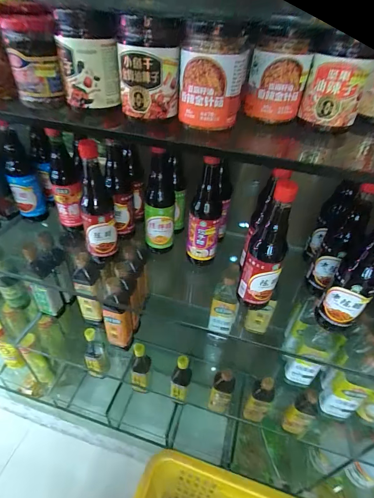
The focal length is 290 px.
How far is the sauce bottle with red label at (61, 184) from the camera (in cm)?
59.1
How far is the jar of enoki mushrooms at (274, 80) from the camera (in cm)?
36.5
